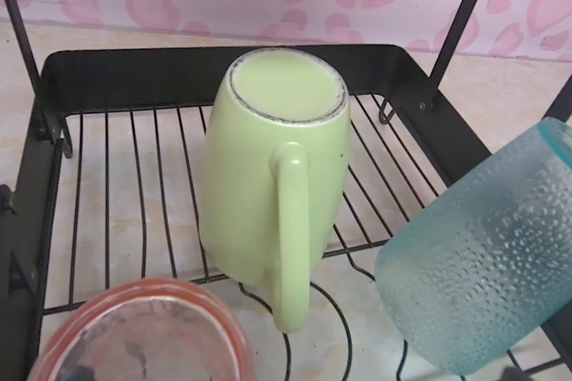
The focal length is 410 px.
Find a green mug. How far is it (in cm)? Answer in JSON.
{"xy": [278, 131], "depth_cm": 17.4}
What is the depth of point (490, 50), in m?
0.564
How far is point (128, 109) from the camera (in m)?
0.323
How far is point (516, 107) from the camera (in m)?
0.454
